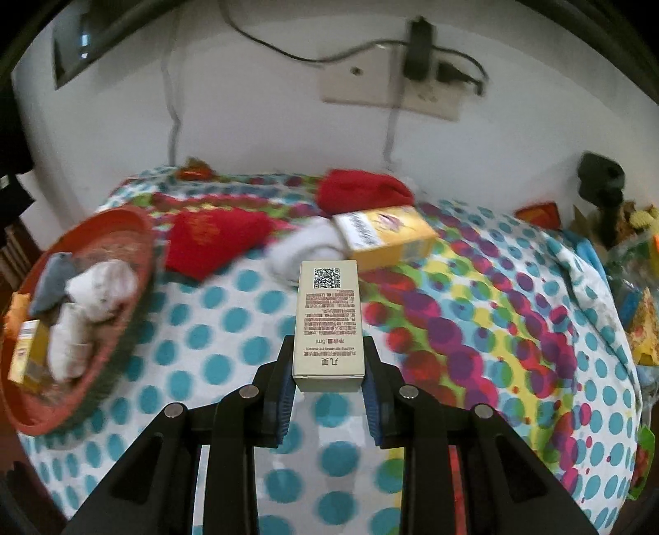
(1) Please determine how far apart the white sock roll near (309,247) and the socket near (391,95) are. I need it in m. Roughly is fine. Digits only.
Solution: 0.22
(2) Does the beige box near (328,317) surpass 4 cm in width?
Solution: Nope.
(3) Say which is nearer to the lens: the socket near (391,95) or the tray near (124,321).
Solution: tray
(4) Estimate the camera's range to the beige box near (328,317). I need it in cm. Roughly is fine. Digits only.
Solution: 11
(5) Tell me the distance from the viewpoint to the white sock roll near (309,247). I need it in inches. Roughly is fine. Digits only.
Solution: 7
